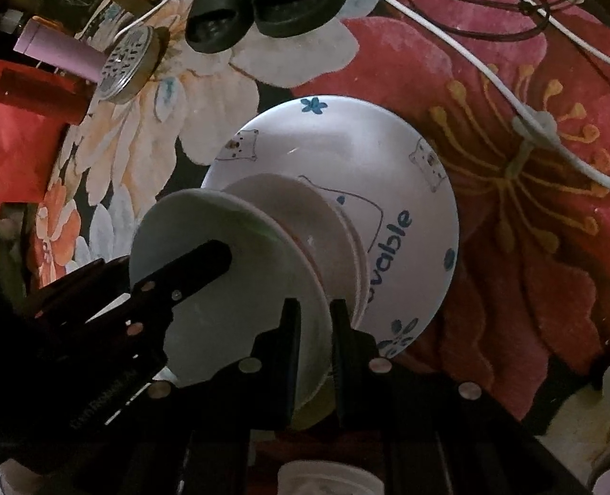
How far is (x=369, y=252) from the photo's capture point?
189 millimetres

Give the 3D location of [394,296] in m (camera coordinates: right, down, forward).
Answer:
(0.055, 0.031, 0.173)

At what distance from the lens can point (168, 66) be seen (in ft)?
1.041

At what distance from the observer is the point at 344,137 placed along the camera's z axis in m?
0.191

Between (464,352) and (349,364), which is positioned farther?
(464,352)

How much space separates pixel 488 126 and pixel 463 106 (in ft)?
0.086

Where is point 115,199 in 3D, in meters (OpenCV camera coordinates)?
(-0.266, -0.065, 0.343)

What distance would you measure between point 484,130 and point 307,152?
0.469 ft

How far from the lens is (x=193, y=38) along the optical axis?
0.278 metres

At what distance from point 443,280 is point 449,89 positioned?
6.48 inches

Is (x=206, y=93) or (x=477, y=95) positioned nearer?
(x=477, y=95)

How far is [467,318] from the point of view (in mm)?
190

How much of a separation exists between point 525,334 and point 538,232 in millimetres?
79

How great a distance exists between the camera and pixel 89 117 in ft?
1.320

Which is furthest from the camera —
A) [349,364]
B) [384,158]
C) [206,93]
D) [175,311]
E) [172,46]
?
[172,46]

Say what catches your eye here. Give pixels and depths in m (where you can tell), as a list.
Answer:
- pink bottle (59, 49)
- plate (364, 147): 0.188 m

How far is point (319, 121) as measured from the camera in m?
0.190

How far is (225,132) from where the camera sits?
273 millimetres
